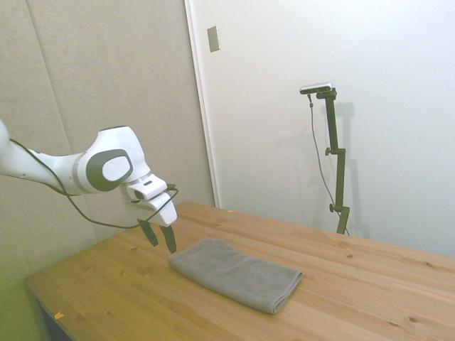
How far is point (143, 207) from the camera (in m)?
0.725
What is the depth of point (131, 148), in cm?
66.9
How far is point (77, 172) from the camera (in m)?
0.596
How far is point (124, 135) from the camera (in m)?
0.661
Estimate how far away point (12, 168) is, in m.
0.524
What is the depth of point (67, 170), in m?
0.611
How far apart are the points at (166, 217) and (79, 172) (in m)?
0.215
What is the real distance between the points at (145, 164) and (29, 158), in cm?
23.8
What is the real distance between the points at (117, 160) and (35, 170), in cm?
16.0
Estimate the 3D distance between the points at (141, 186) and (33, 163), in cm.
22.0
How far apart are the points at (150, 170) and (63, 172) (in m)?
0.191
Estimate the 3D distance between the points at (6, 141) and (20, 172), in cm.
14.3
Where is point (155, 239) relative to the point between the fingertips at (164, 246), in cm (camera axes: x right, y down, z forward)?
-3.2, -1.2, 2.5
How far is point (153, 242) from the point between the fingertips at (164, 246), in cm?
4.2
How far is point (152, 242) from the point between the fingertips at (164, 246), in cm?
4.3
